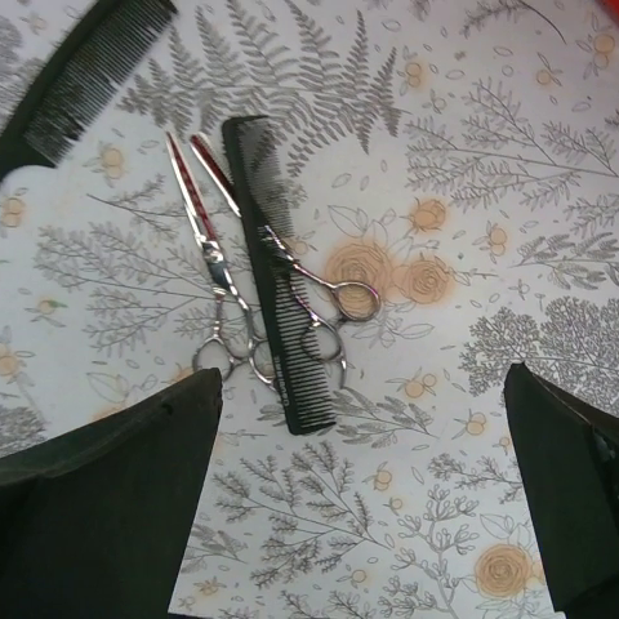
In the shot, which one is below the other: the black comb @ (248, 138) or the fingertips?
the fingertips

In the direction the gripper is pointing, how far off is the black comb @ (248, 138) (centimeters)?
~18.0cm

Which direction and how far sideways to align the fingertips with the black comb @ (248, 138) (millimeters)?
67mm left

